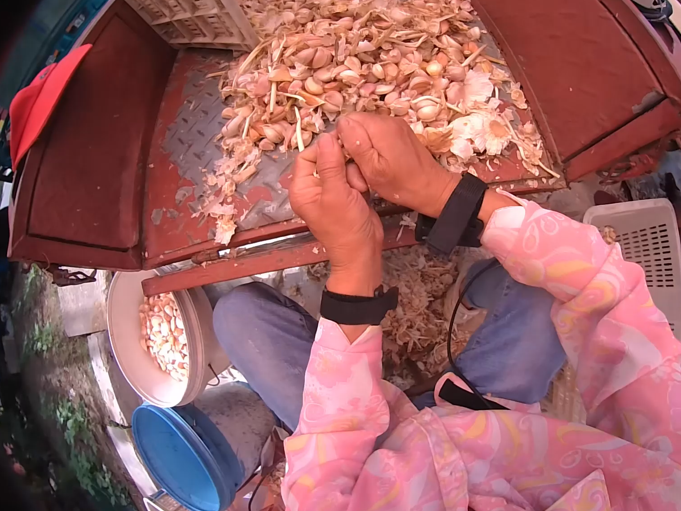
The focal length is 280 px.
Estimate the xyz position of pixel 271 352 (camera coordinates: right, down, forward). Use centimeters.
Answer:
(-9.2, 12.3, 33.4)

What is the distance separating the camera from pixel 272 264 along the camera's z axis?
1.064 feet

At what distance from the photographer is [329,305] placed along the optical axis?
0.773ft

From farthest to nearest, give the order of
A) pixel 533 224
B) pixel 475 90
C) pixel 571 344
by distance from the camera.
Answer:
1. pixel 475 90
2. pixel 571 344
3. pixel 533 224

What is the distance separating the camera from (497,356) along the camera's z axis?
294 mm

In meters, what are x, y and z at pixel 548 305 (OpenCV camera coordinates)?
(0.221, 0.054, 0.232)

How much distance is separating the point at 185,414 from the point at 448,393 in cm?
54.6

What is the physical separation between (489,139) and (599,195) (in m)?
0.76

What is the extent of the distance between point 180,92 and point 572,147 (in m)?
0.63

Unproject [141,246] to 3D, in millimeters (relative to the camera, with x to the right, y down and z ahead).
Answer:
(-322, -15, 360)

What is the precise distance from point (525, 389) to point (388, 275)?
1.411 ft

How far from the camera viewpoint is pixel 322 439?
0.22m

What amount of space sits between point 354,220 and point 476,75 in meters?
0.27

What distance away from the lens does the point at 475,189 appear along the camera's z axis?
0.20 m

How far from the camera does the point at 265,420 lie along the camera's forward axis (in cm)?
65.2

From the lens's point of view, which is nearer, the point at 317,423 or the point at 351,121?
the point at 351,121

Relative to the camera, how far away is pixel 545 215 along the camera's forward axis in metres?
0.18

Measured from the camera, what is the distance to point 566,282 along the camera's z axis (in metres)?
0.17

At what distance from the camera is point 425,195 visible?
20.6 centimetres

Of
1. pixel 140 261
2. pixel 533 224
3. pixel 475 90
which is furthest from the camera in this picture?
pixel 140 261

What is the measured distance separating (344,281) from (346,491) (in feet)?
0.61

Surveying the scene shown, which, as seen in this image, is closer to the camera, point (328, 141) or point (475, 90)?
point (328, 141)

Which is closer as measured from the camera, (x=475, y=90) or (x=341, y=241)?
(x=341, y=241)
